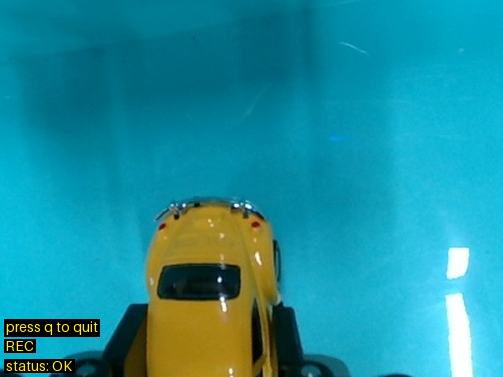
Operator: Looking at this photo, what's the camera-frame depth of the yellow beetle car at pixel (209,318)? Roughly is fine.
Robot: The depth is 15 centimeters.
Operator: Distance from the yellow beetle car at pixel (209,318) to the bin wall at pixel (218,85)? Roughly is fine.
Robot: Best guess: 8 centimeters.
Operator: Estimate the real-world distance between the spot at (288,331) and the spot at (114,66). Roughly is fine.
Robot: It's about 12 centimeters.
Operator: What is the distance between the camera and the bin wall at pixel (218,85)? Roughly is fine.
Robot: About 18 centimeters.
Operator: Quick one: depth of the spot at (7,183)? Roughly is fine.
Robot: Depth: 20 centimeters.
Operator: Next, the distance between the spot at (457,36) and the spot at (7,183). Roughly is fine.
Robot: About 19 centimeters apart.
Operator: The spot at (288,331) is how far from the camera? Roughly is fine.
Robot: Approximately 14 centimeters.
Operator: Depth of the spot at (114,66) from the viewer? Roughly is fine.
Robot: About 19 centimeters from the camera.
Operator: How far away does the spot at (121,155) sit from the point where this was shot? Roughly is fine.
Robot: That's 19 centimeters.
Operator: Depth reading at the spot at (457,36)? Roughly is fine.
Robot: About 16 centimeters from the camera.
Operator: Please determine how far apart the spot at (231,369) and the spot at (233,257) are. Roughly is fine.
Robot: Looks like 3 centimeters.
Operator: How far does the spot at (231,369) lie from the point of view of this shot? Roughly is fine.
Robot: Maybe 15 centimeters.
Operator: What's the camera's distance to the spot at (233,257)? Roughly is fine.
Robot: Close to 15 centimeters.
